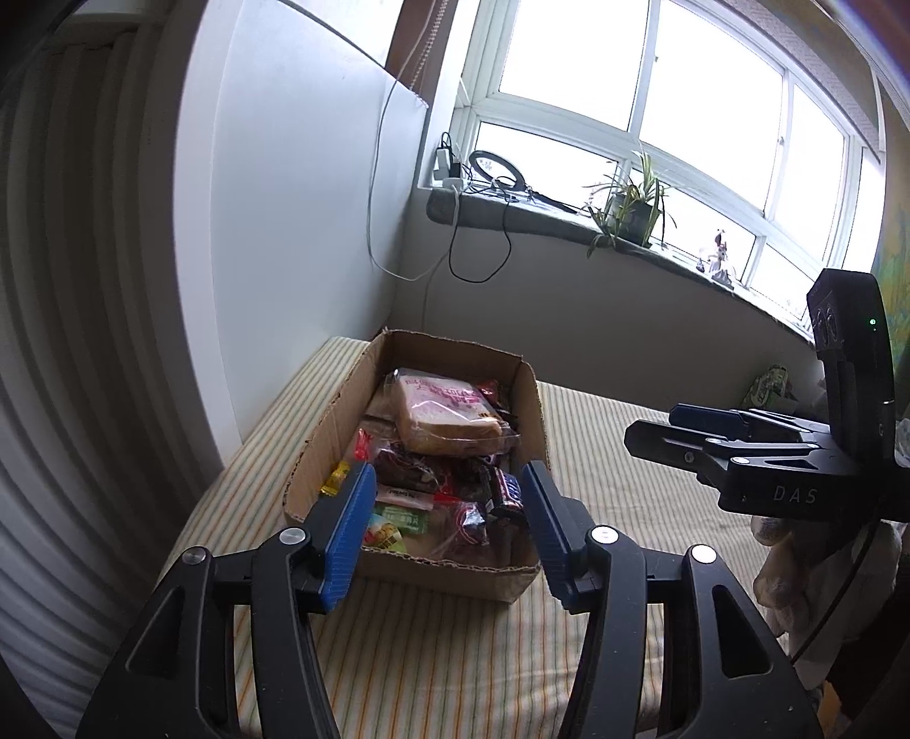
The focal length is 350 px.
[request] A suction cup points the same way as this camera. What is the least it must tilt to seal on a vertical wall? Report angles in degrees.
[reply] 31°
